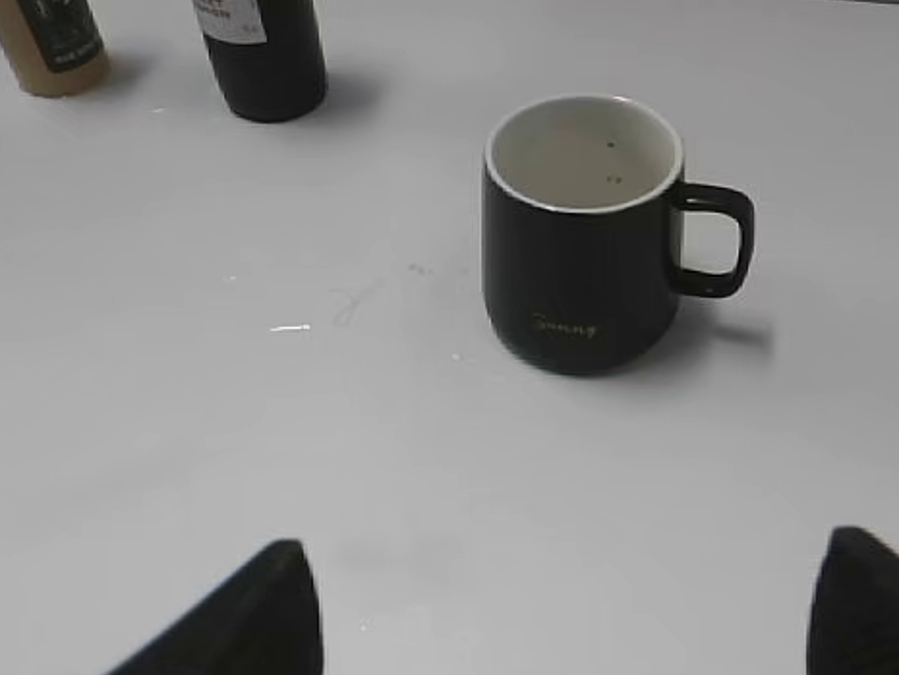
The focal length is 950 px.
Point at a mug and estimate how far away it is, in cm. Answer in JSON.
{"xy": [604, 291], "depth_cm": 37.3}
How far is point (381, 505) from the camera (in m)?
0.373
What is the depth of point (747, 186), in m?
0.491
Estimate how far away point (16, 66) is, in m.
0.526
